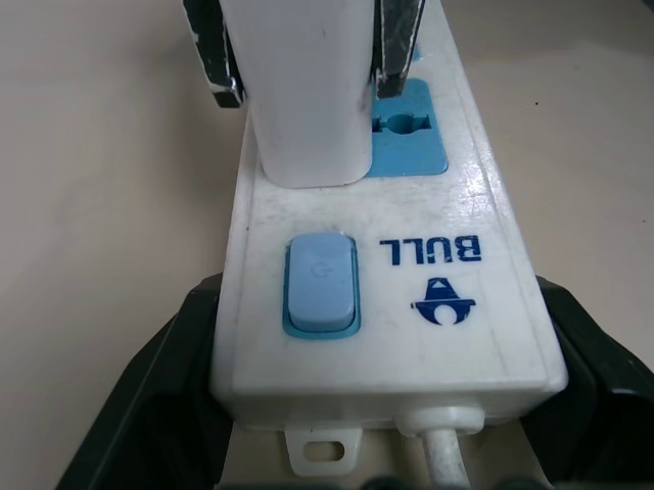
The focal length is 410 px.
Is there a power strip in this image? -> Yes
